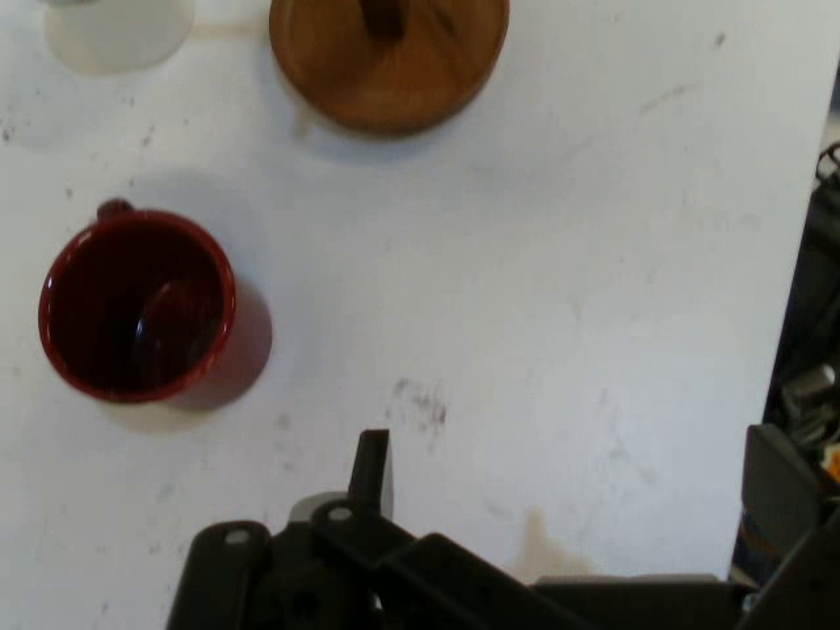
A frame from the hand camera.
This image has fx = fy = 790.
width of the red mug near 138,295	10 cm
distance from camera to the red mug near 138,295	46 cm
sensor-to-cup near 97,36 distance	48 cm
